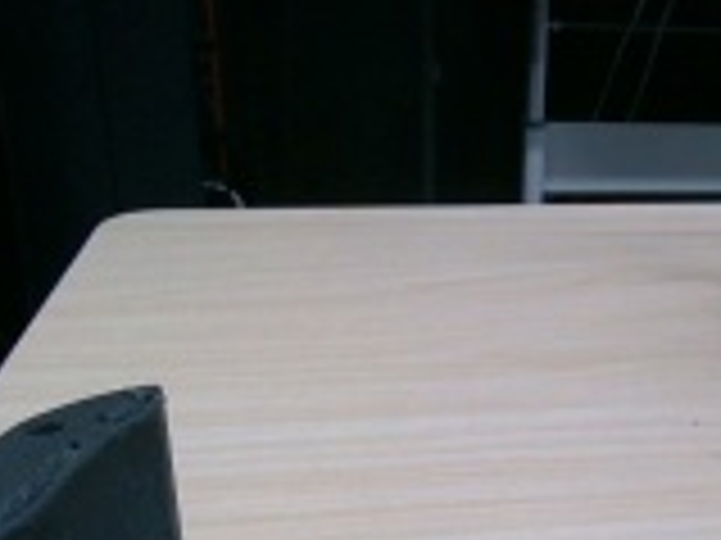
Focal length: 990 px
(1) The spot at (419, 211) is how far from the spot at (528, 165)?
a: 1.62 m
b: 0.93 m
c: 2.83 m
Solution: a
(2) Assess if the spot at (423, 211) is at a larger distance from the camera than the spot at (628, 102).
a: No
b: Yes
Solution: a
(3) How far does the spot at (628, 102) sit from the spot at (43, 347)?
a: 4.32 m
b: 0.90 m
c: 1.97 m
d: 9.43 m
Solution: c
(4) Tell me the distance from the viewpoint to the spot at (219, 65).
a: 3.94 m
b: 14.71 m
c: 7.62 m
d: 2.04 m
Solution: d
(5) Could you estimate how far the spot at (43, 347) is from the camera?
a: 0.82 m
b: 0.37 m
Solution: b
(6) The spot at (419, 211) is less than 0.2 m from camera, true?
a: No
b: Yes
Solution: a
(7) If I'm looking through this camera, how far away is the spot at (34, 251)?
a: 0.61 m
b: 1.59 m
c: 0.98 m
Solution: b
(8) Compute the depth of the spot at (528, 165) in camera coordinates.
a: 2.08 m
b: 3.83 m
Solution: a
